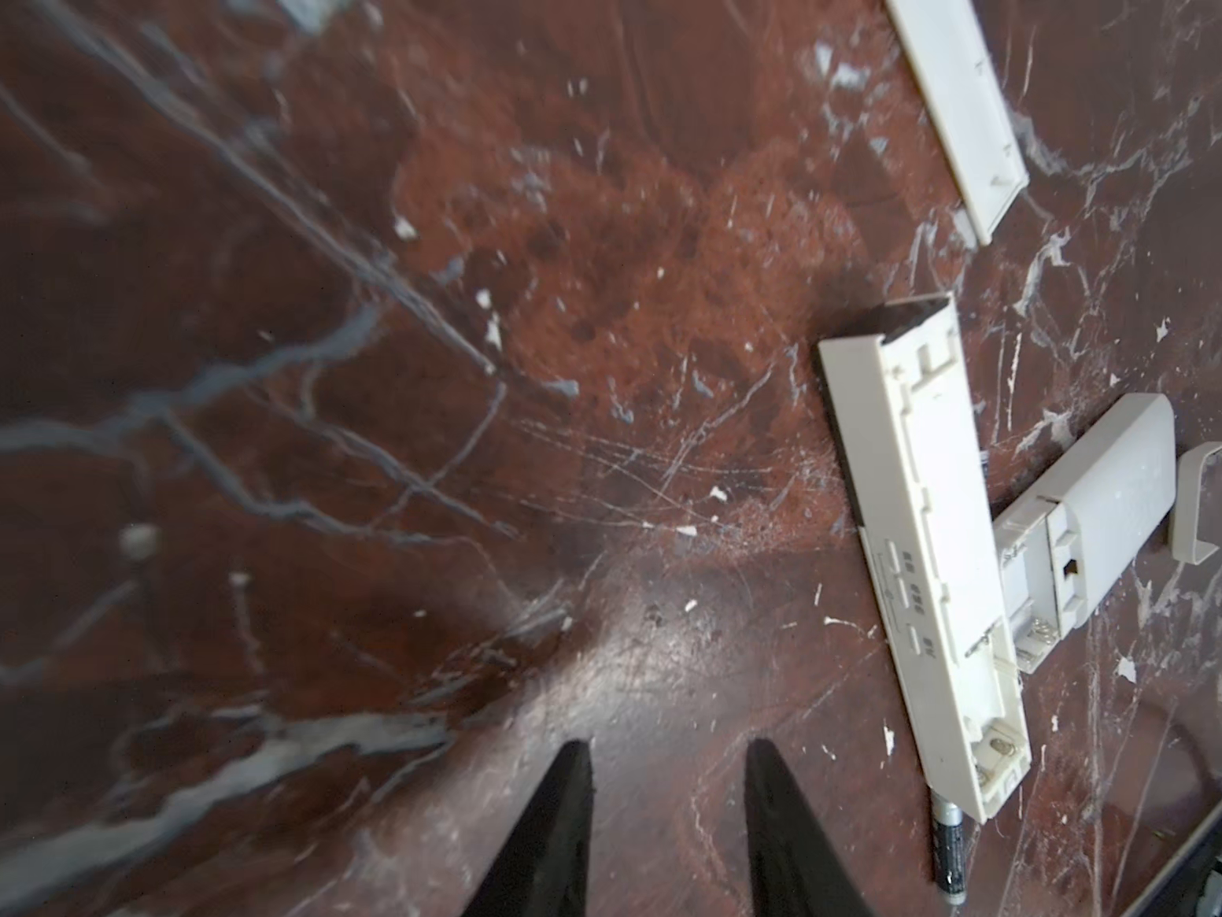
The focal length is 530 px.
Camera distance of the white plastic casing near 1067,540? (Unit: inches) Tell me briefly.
Around 7.3 inches.
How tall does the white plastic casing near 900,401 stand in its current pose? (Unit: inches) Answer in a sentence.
It stands 0.9 inches high.
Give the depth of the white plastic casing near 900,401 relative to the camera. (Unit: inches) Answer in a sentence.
I'd say 4.9 inches.
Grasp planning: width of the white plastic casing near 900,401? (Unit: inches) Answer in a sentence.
It measures about 1.3 inches.
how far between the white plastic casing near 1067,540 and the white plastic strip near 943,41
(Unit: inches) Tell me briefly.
About 6.0 inches apart.
